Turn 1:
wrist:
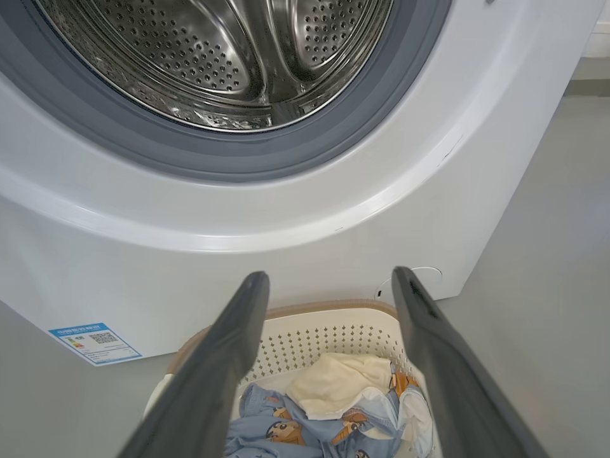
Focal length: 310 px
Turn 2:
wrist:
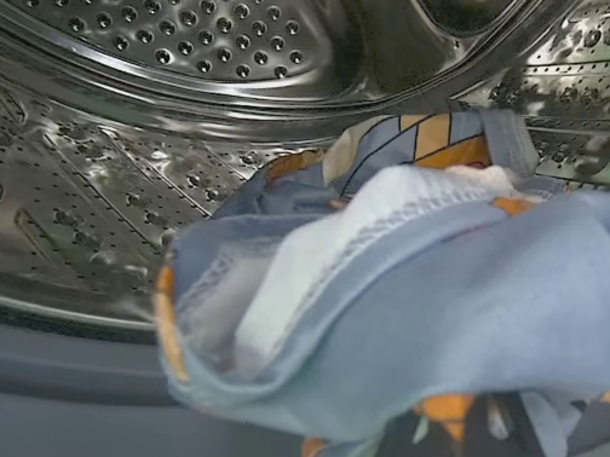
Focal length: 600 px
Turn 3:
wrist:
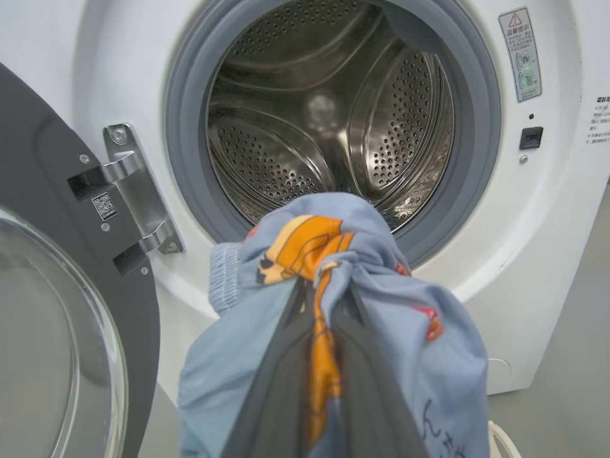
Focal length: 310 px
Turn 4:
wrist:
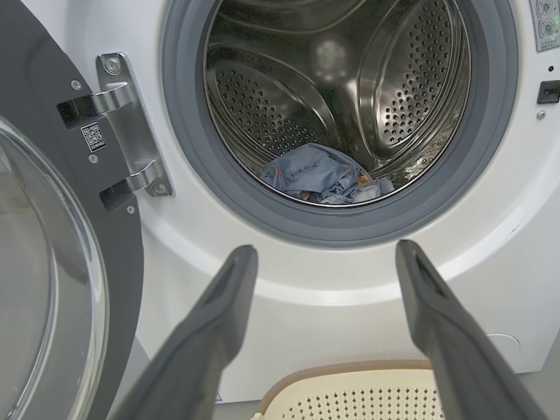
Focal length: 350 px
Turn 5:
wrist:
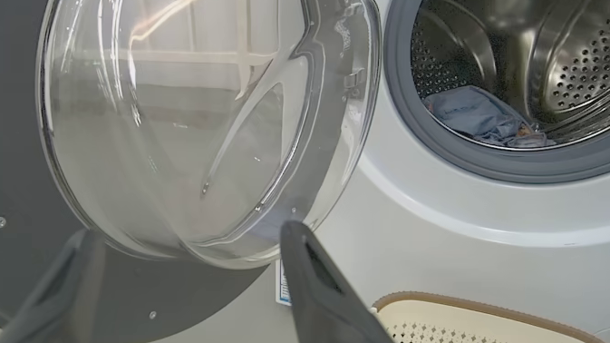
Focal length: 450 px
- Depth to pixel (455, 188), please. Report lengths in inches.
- About 23.7 inches.
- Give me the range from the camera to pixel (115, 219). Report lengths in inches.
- About 11.2 inches.
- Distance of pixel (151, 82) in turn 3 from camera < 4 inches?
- No.
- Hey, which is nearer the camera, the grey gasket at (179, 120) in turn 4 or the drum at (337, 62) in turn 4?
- The grey gasket.
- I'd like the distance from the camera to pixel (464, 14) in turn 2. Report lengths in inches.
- About 15.4 inches.
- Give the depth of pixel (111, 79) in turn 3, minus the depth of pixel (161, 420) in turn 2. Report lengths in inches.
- 2.5 inches.
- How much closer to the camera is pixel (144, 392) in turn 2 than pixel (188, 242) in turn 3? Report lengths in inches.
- 5.5 inches.
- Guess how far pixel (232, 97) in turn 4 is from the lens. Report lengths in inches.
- About 26.1 inches.
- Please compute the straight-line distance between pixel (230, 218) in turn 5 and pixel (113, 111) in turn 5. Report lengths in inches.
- About 5.7 inches.
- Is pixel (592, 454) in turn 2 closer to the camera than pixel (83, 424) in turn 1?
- Yes.
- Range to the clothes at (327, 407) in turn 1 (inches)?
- About 14.5 inches.
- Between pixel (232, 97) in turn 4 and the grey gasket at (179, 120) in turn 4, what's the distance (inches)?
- About 14.1 inches.
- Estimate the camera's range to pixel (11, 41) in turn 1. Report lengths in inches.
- About 7.5 inches.
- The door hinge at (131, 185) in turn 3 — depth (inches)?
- About 11.6 inches.
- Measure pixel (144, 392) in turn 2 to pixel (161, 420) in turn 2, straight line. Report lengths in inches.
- About 0.5 inches.
